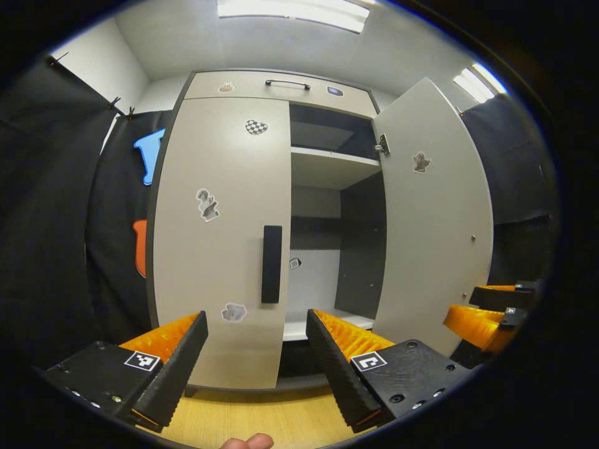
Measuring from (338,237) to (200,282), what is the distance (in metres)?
0.48

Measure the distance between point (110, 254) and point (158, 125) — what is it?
667 millimetres

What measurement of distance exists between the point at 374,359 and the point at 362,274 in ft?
1.55

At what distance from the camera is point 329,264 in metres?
0.65

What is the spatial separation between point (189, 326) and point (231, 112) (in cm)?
41.2

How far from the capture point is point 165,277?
0.27 m

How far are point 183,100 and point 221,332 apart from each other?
54.7 centimetres

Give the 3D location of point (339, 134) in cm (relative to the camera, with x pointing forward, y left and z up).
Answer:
(52.4, -12.8, 29.6)

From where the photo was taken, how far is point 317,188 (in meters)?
0.65

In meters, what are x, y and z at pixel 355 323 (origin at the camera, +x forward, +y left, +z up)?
(0.427, -0.152, -0.275)

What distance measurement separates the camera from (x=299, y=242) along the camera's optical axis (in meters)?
0.62

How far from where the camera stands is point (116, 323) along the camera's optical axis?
1.467 ft

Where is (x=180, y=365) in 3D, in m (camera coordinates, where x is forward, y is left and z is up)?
(0.062, 0.056, -0.083)

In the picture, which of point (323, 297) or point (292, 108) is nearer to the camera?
point (292, 108)

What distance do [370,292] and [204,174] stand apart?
1.580ft

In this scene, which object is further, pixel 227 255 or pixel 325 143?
pixel 325 143

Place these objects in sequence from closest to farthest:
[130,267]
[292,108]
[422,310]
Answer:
[422,310]
[292,108]
[130,267]

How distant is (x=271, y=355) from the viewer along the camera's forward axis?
0.31 metres

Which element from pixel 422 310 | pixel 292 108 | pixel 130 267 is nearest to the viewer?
pixel 422 310

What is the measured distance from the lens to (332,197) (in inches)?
26.31

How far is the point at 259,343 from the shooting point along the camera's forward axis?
30.7 centimetres

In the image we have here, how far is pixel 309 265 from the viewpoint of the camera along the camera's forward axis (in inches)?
24.72
